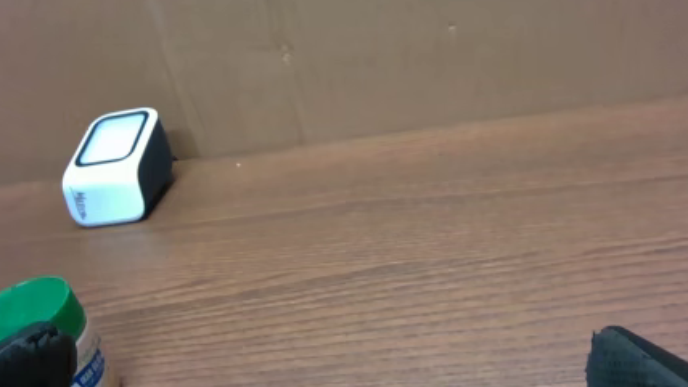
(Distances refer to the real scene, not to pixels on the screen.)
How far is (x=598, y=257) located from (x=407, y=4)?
0.332 metres

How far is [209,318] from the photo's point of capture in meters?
0.401

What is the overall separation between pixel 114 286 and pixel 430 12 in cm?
41.8

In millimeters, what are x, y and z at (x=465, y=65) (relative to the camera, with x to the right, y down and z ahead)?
(137, -146, 581)

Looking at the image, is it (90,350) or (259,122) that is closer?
(90,350)

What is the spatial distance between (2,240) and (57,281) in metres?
0.337

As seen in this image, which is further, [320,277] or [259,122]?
[259,122]

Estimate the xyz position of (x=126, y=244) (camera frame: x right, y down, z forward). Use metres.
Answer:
(-0.219, 0.051, 0.526)

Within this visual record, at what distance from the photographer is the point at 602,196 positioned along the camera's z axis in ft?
1.422

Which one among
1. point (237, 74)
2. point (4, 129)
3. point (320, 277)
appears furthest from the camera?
point (4, 129)

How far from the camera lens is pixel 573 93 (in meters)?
0.580

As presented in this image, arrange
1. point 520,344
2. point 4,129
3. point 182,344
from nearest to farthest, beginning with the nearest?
point 520,344 → point 182,344 → point 4,129

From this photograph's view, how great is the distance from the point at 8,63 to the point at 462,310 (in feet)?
2.136

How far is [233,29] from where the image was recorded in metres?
0.598

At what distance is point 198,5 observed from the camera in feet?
1.931

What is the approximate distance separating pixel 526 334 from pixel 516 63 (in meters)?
0.348

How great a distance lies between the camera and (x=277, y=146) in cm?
66.8

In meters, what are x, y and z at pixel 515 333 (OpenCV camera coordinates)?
(0.106, 0.086, 0.329)

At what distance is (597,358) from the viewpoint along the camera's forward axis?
0.095 meters

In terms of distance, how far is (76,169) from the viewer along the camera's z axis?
21.87 inches

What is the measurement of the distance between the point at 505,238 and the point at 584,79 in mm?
267

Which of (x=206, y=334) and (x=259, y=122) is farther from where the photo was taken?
(x=259, y=122)

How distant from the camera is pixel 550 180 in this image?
46.8 cm
